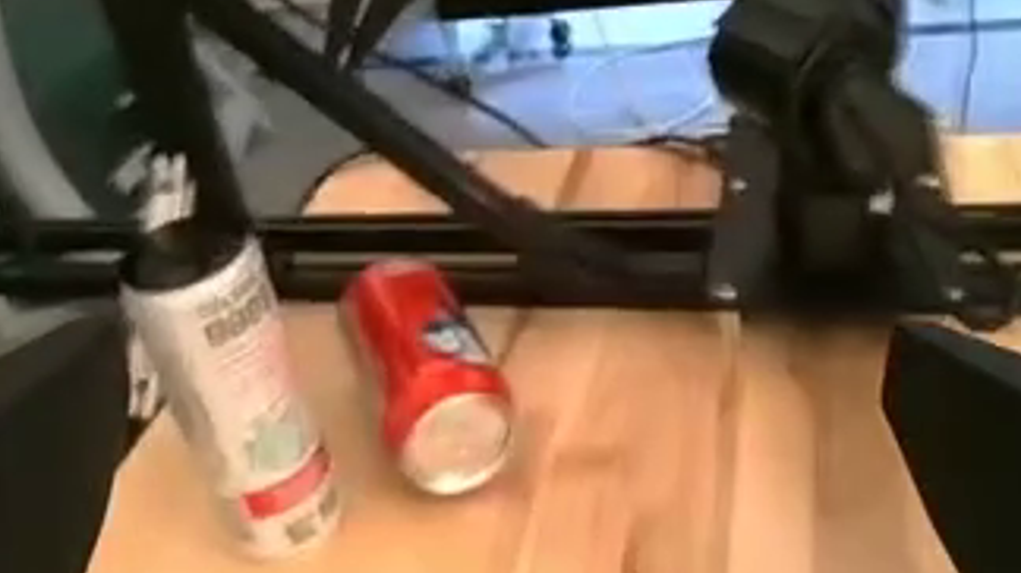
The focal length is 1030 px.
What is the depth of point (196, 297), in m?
0.40
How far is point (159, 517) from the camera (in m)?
0.51
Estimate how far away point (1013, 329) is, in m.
0.50
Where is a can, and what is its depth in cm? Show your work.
Position in the image: (420, 351)
Edges: (392, 260), (472, 489)
Size in the image = √((472 − 392)² + (489 − 260)²) = 243 px
Actual size ≈ 12.1 cm
Depth = focal length × actual size / size in the image = 1030 × 12.1 / 243 = 51.3 cm
